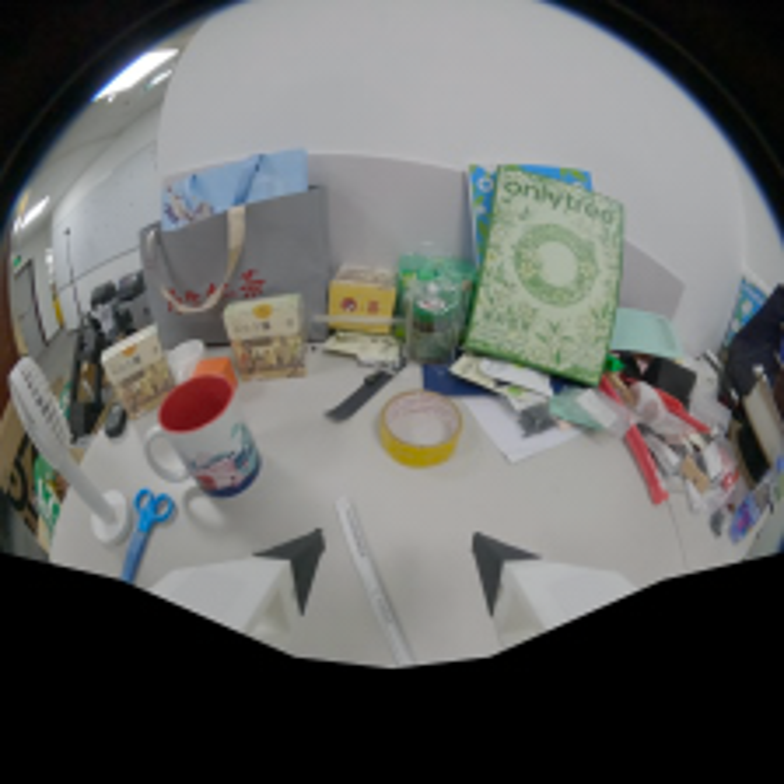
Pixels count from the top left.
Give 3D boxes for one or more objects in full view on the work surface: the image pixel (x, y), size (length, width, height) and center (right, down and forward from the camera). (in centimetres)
1. yellow tape roll: [418, 428]; [8.9, 8.2, 3.1]; [3.2, 3.8, 31.9] cm

